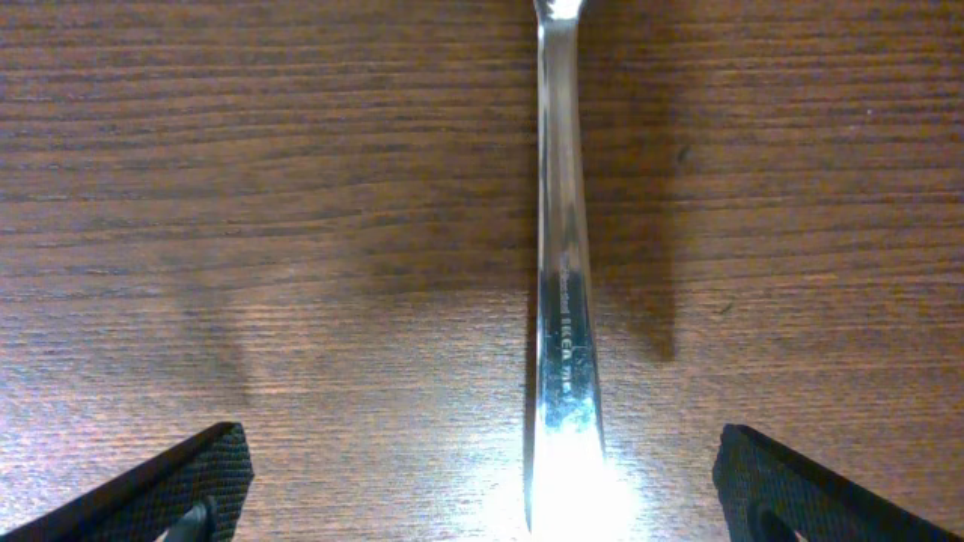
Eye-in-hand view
Depth of the shiny metal handle at (561, 301) from the viewer? Answer: 10.4 centimeters
Which way, up or down in its own camera frame, should the end effector shift to point directly at the shiny metal handle at (561, 301)? Answer: up
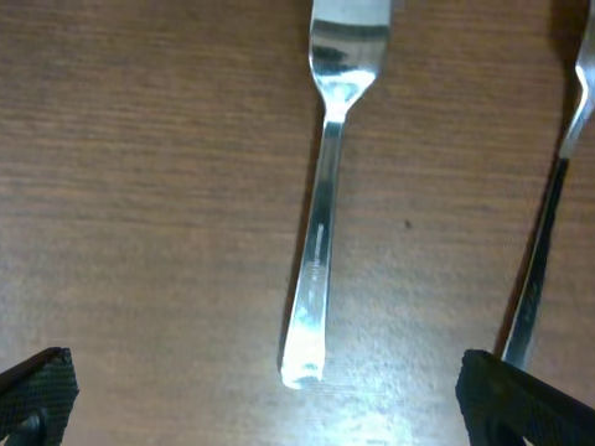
Depth of the shiny utensil handle at (321, 236) from the viewer? Answer: 16.6 centimeters
Which way, up or down in its own camera frame, should the end effector shift to point directly at the fork at (563, 161)? Answer: up
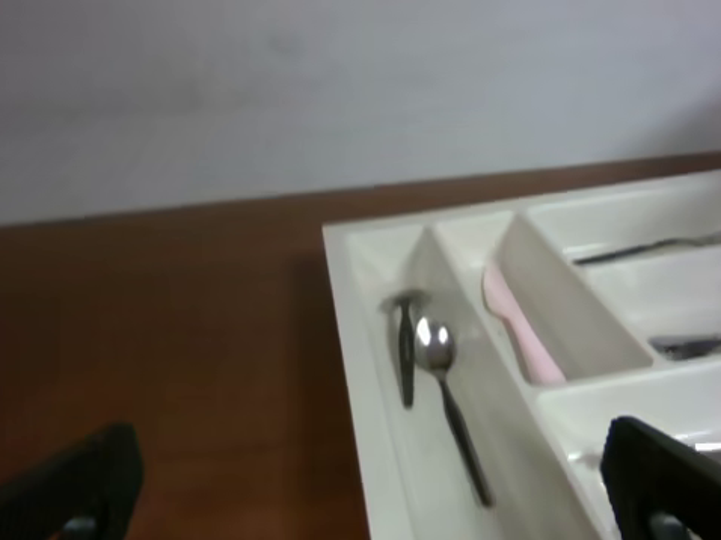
Depth of the knife at (518, 326) from the viewer? Answer: 37.0 centimeters
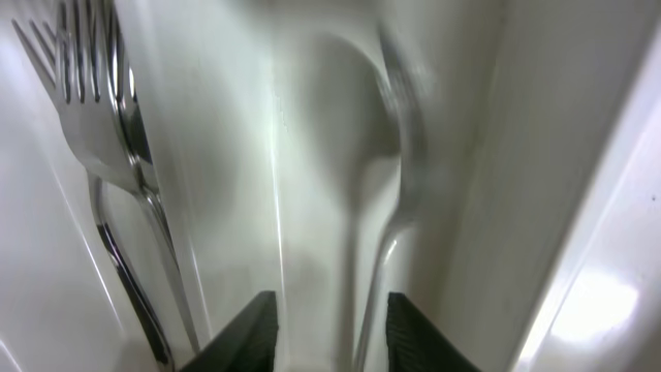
Depth of the blurred metal spoon at (413, 177) from the viewer? Answer: 12.8 centimeters
